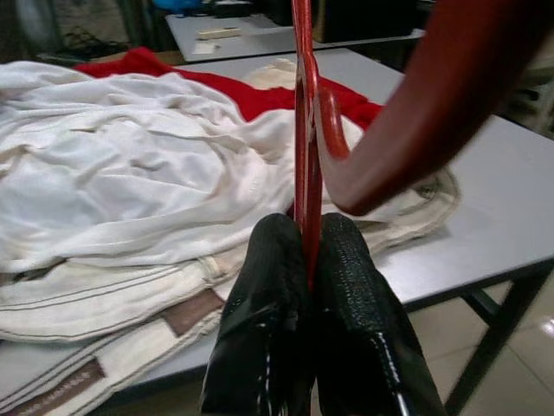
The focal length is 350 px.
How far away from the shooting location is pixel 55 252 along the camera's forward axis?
0.244 meters

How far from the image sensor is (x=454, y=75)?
0.044 metres

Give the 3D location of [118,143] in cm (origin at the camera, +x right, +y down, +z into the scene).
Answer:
(-12.4, -4.8, 27.7)

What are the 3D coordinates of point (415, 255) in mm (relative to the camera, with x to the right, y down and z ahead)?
(112, 40, 281)

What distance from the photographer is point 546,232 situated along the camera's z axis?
0.988 ft

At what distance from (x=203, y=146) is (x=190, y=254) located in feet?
0.304

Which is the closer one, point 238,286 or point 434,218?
point 238,286

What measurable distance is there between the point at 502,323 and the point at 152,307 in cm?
47.8

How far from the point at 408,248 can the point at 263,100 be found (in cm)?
26.6

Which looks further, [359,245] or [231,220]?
[231,220]

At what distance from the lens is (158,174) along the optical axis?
275 mm

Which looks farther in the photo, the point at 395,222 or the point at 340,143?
the point at 395,222

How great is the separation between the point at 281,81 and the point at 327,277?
554mm

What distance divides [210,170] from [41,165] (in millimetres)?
127

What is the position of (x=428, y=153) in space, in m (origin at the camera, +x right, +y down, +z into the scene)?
(0.020, -0.007, 0.047)

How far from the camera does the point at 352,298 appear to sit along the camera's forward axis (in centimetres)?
6.1

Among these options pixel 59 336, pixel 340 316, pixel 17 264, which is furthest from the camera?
pixel 17 264

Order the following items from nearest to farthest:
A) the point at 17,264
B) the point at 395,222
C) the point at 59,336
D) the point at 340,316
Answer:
1. the point at 340,316
2. the point at 59,336
3. the point at 17,264
4. the point at 395,222

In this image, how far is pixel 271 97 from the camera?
455 millimetres

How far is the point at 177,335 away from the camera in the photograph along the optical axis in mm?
223

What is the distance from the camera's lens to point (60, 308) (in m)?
0.213

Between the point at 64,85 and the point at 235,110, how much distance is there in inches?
6.15

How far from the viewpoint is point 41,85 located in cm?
31.4
